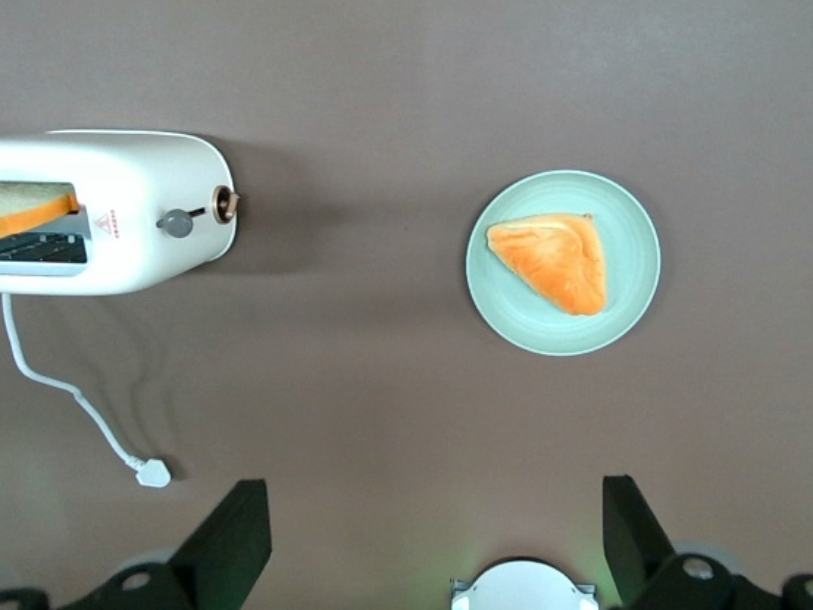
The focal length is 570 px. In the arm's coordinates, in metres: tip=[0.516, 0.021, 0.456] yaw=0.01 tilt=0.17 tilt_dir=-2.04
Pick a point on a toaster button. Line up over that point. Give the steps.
Toaster button: at (178, 225)
Spot straight below the gripper: (503, 207)
Error right in the image ≈ -0.265 m
Error up in the image ≈ 0.012 m, after correcting for the viewing angle (in raw pixels, the point is below the landing spot)
Image right, in the arm's axes = (cos(yaw), sin(yaw)) = (cos(0.01), sin(0.01)) = (1.000, 0.010)
Image up, in the arm's axes = (-sin(yaw), cos(yaw)) = (-0.010, 1.000)
Move = error right × image right + error up × image up = -0.265 × (1.000, 0.010) + 0.012 × (-0.010, 1.000) = (-0.265, 0.009) m
Goal = tip + move = (0.516, 0.021) + (-0.265, 0.009) = (0.251, 0.030) m
Distance to move = √((-0.265)² + 0.009²) = 0.265 m
Lined up already (within 0.02 m)? 0.265 ≥ 0.02, so no
